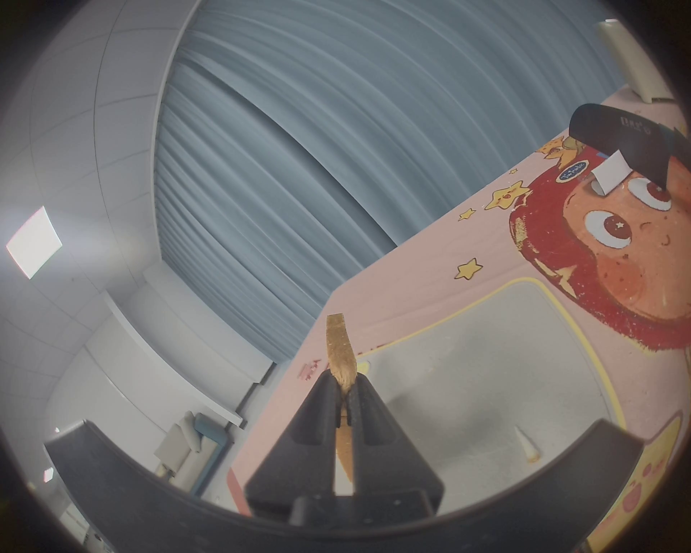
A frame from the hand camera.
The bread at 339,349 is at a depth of 95 millimetres.
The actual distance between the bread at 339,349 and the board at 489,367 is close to 114 millimetres.
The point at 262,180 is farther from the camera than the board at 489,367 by 918 millimetres.
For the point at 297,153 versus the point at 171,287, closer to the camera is the point at 297,153.
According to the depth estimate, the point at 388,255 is 480 millimetres from the camera.
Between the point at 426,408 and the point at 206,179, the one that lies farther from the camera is the point at 206,179.
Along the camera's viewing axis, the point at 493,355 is 113 millimetres out.
